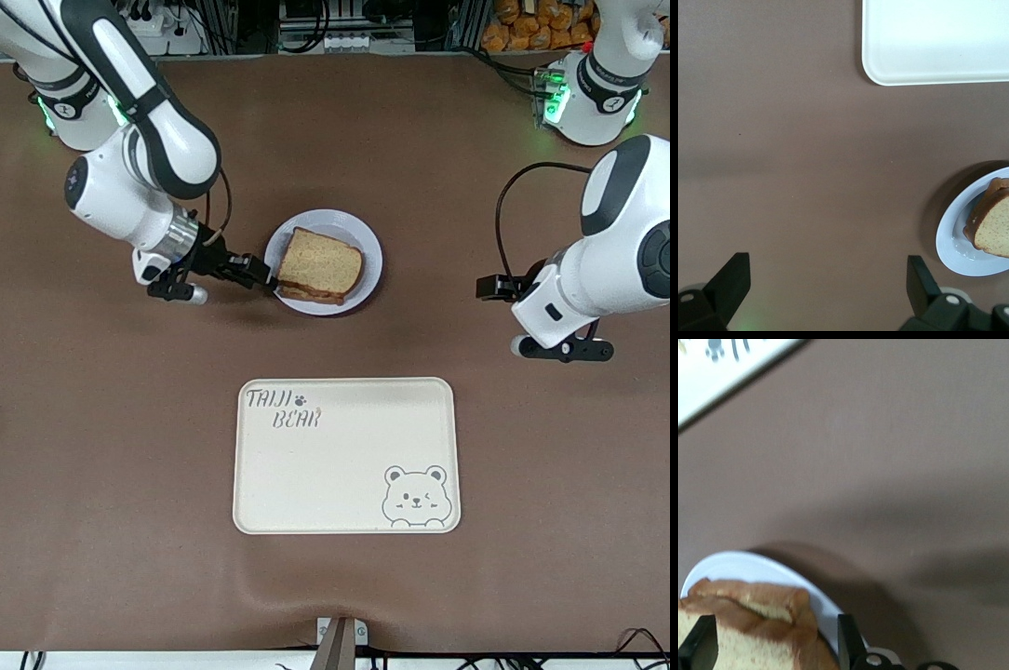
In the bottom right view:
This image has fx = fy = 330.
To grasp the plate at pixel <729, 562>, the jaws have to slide left.
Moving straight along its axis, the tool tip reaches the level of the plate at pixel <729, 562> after 0.093 m.
